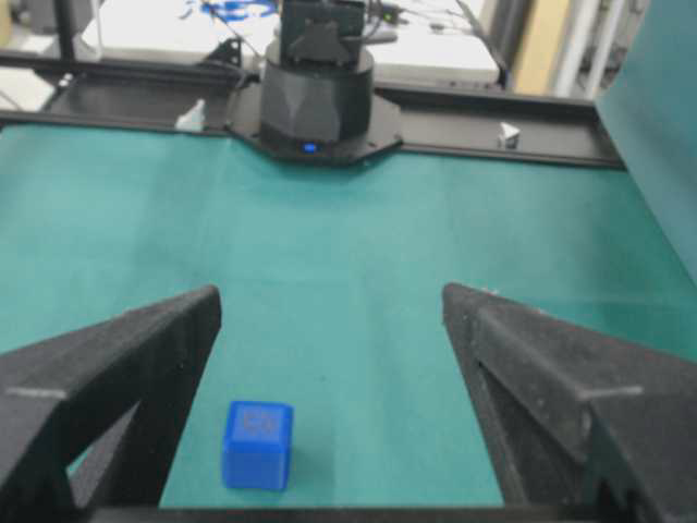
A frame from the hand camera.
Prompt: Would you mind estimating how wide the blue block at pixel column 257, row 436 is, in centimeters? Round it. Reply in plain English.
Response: A gripper closing on the blue block at pixel column 257, row 436 needs an opening of about 4cm.

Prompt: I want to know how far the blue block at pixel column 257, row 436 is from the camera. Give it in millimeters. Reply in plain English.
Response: Along the camera's viewing axis, the blue block at pixel column 257, row 436 is 404mm out.

